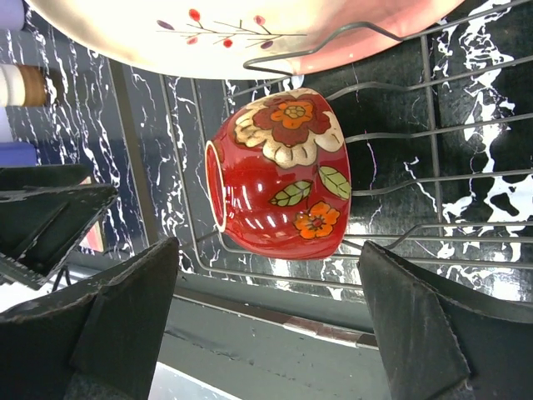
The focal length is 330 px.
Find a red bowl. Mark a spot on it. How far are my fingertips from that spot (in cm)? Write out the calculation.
Where the fingertips would meet: pixel (265, 246), depth ≈ 14.9 cm
Red bowl: pixel (278, 168), depth ≈ 17.0 cm
Ahead = object depth - fingertip depth = 17.0 - 14.9 = 2.1 cm
Right of the fingertips ≈ 0.6 cm
Down from the fingertips ≈ -3.8 cm
Distance = √(ahead² + right² + down²) = √(2.1² + 0.6² + (-3.8)²) = 4.4 cm
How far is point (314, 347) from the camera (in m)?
0.329
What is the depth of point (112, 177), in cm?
48.8
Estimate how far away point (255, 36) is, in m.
0.204
